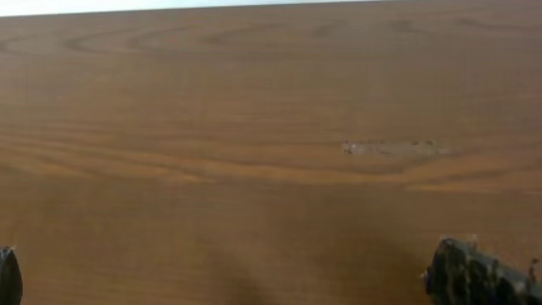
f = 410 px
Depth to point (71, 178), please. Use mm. About 324 millimetres.
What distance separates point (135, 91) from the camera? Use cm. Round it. Roughly 42 centimetres.
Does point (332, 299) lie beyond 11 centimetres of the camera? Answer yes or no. Yes.
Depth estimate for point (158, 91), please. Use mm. 418 millimetres from the camera.
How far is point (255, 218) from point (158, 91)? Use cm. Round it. Around 20 centimetres.
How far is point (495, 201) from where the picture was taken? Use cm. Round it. 30 centimetres from the camera.
